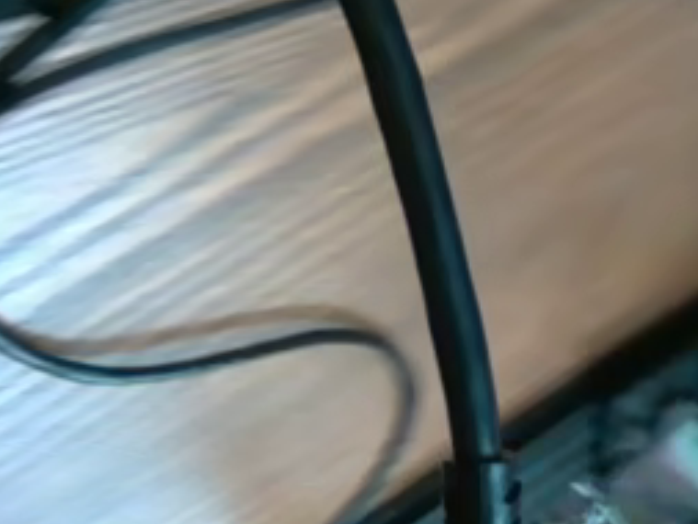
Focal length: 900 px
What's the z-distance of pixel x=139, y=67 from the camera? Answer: about 8.8 inches
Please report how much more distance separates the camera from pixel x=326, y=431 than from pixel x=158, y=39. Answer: about 4.5 inches
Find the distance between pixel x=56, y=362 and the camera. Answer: about 10.0 inches
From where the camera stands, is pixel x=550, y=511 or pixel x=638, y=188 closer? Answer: pixel x=638, y=188
